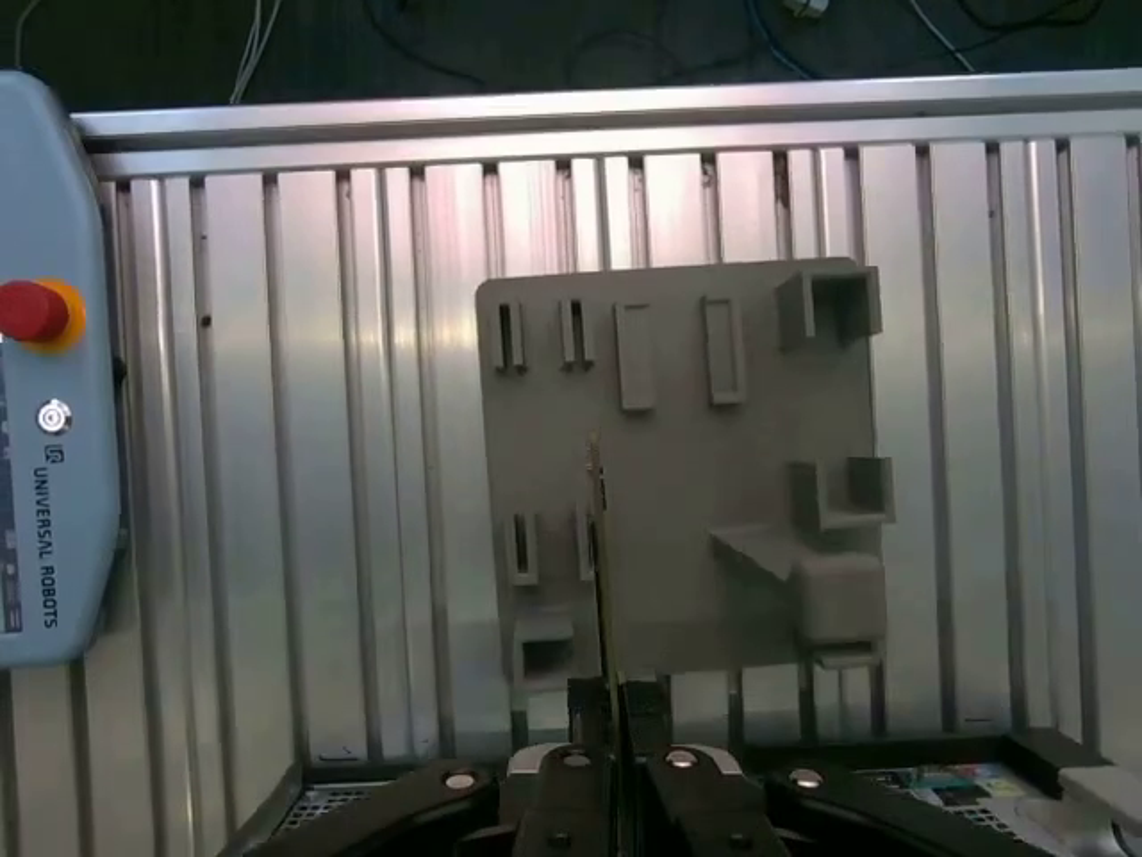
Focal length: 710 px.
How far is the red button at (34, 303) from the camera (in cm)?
32.5
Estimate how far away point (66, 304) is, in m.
0.342
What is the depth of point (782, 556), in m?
0.291
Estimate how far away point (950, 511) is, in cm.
38.6
